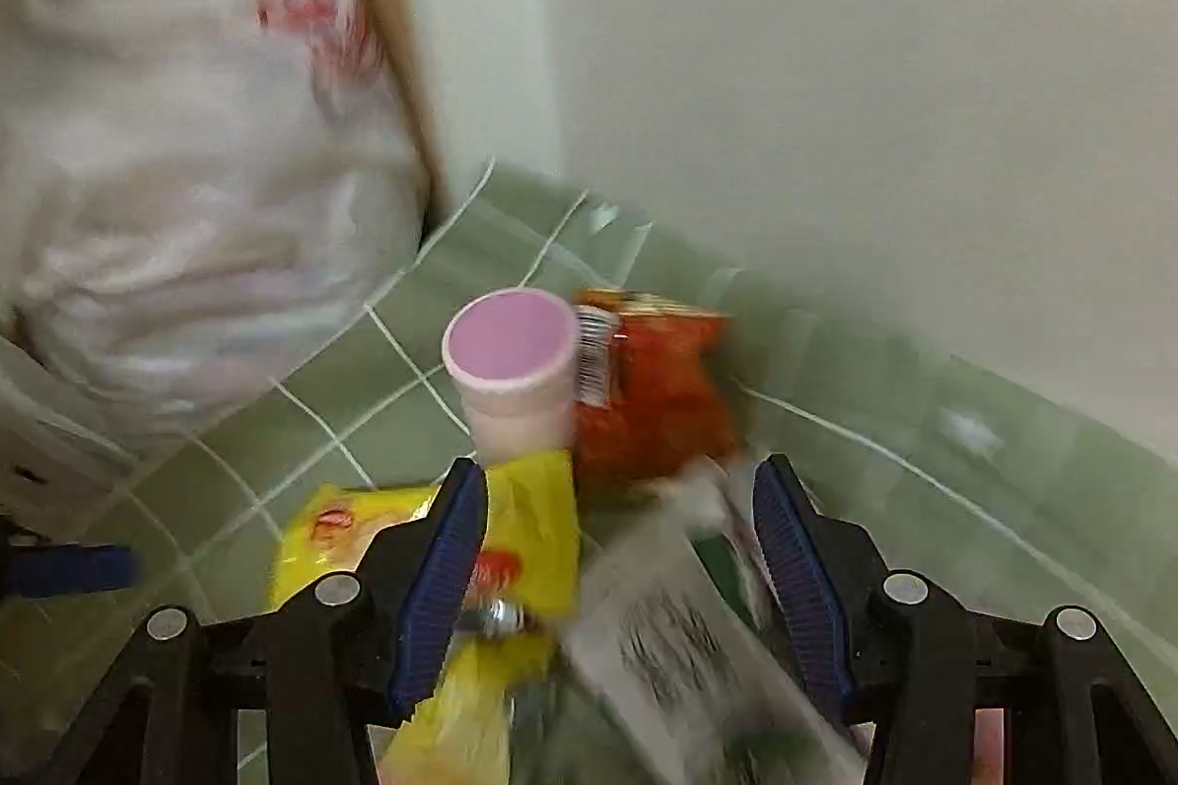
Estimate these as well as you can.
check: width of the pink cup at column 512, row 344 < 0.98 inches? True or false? false
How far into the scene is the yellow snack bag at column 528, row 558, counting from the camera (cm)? about 17.8 centimetres
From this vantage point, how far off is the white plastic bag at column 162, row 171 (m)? about 0.148 metres
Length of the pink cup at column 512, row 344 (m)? about 0.059 metres
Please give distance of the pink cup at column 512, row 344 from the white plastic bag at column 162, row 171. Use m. about 0.134 metres
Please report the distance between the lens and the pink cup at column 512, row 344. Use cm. about 20.5 centimetres
